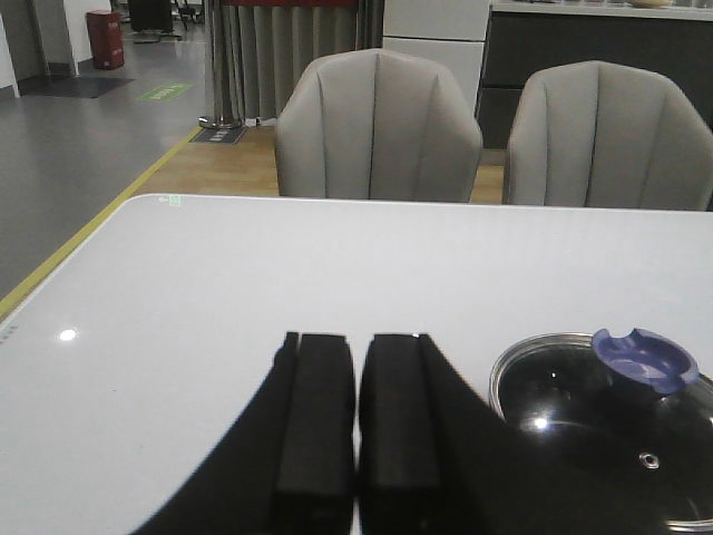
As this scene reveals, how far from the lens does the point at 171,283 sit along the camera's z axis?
0.649 m

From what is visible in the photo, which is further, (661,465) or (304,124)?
(304,124)

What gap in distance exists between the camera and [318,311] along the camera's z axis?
2.015 ft

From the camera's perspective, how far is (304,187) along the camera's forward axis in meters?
1.283

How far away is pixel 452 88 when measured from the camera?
1283 millimetres

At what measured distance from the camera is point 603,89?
130.1cm

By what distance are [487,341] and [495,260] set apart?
7.44 inches

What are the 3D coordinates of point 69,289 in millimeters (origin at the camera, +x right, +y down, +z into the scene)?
(-328, 53, 627)

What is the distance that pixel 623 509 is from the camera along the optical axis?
70 mm

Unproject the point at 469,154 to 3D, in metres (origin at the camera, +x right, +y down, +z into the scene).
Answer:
(0.254, -0.200, 1.237)

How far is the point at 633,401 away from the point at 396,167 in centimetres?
104.8

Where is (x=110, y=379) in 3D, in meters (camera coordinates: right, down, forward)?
(-0.225, 0.125, 0.502)

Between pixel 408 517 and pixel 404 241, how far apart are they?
0.705 m

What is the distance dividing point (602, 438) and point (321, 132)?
104.2 centimetres

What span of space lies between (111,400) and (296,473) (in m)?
0.462

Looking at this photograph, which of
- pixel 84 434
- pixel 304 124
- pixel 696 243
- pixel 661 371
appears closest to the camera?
pixel 661 371

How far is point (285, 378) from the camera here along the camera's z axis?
9.8cm

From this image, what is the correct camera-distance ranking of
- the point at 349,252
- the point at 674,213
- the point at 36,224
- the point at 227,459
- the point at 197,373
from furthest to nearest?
the point at 36,224, the point at 674,213, the point at 349,252, the point at 197,373, the point at 227,459

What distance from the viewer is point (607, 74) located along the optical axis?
4.274 ft

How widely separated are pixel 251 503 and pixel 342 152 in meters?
1.286

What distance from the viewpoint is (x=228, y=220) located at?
0.811m

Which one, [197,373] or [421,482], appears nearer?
[421,482]

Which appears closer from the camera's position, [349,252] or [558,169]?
[349,252]
